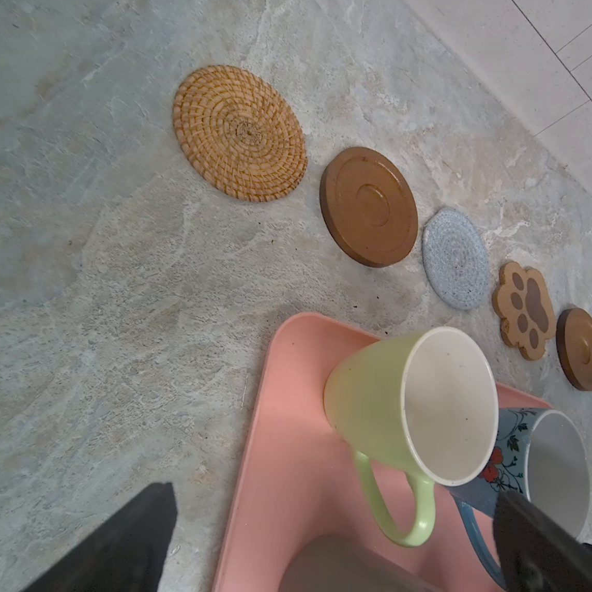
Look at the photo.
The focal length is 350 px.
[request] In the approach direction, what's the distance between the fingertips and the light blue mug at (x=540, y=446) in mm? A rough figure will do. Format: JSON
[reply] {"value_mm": 123}
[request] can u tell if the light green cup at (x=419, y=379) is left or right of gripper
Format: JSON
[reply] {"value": "right"}
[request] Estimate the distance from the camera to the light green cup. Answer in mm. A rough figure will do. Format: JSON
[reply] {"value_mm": 257}
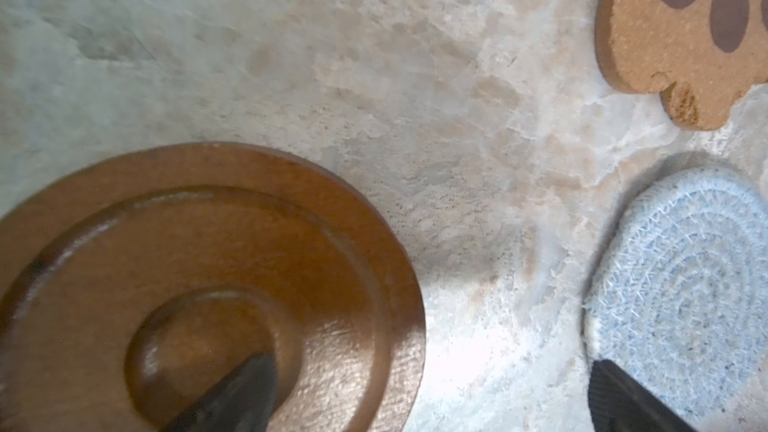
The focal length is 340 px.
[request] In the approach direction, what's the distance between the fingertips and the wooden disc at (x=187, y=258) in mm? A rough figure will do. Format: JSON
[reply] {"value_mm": 7}
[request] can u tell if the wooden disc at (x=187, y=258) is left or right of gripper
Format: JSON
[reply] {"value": "left"}
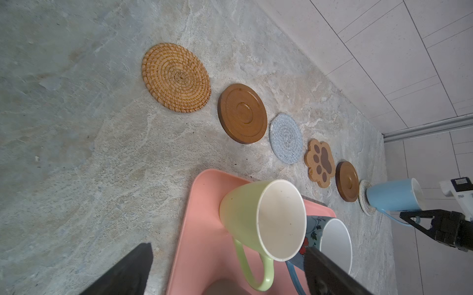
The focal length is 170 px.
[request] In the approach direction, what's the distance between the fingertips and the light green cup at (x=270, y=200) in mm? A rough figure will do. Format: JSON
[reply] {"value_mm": 123}
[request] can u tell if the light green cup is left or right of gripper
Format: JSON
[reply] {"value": "right"}
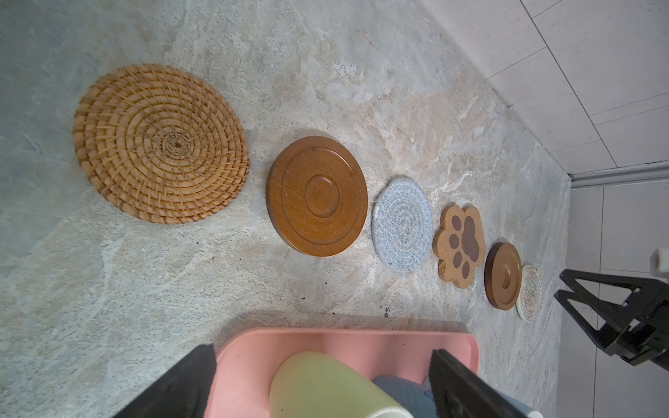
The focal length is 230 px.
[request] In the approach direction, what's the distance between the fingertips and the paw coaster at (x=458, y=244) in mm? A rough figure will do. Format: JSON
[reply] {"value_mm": 236}
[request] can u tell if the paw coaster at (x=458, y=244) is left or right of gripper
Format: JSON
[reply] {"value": "right"}
